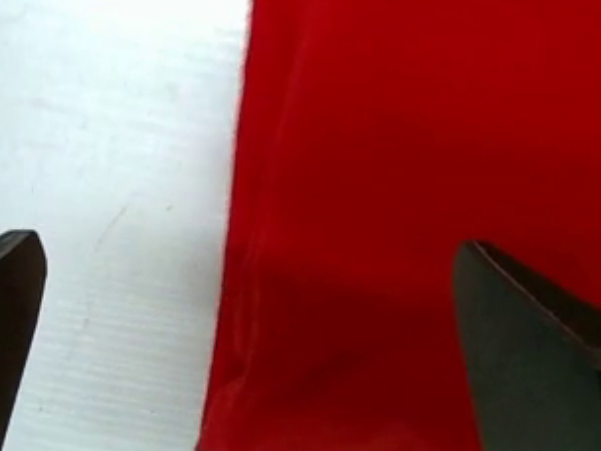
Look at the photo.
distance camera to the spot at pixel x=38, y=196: 249 mm
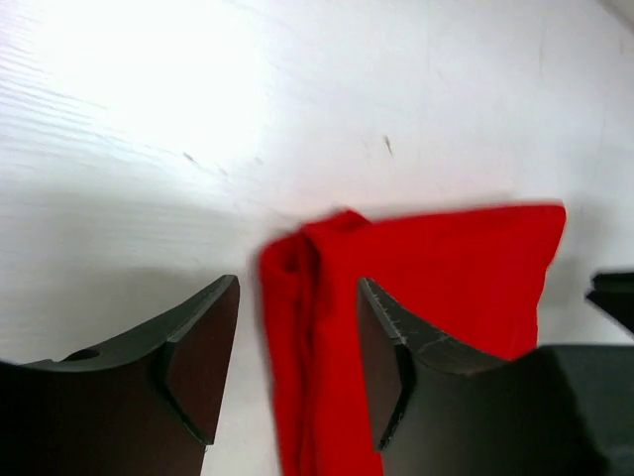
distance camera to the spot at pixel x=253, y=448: 237 mm
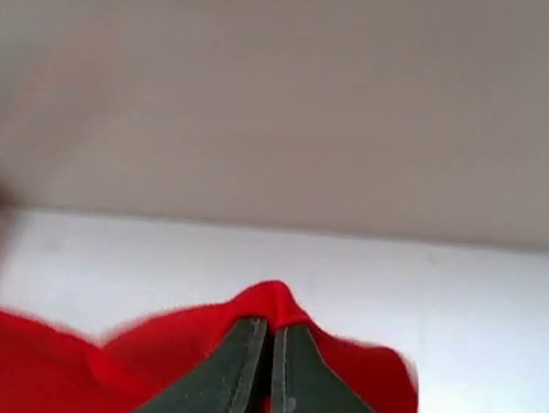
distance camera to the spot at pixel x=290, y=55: 447 mm
